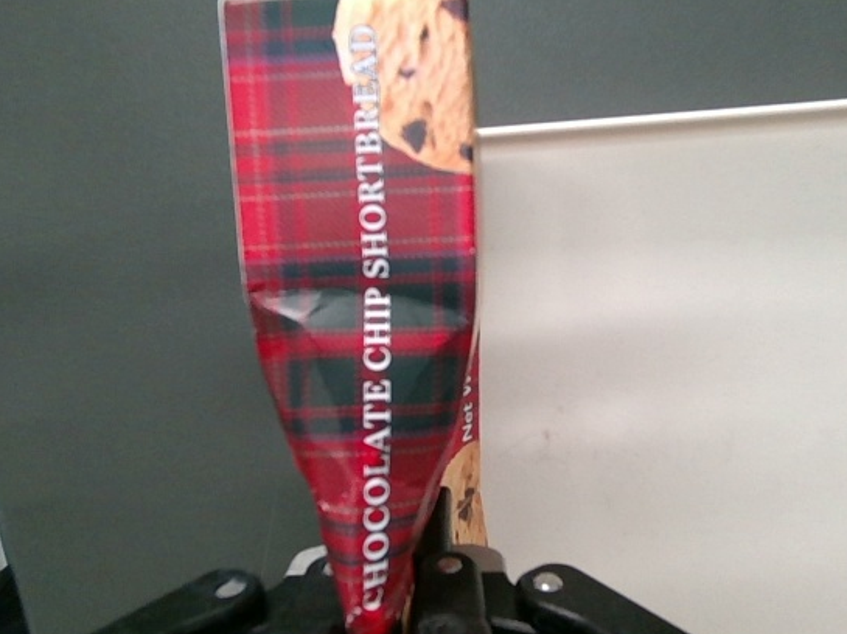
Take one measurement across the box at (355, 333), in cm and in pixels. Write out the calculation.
Real size ≈ 3.1 cm
Edge pixels: (255, 341), (474, 324)
Apparent size = √((474 − 255)² + (341 − 324)²) = 220 px
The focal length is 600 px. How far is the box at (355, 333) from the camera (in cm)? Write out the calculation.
Distance = focal length × real size ÷ apparent size = 600 × 3.1 ÷ 220 = 8.5 cm
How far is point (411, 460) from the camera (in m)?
0.088
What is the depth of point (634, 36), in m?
0.249
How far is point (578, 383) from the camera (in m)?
0.277
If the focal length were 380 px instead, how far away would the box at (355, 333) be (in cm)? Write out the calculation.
Distance = focal length × real size ÷ apparent size = 380 × 3.1 ÷ 220 = 5.4 cm
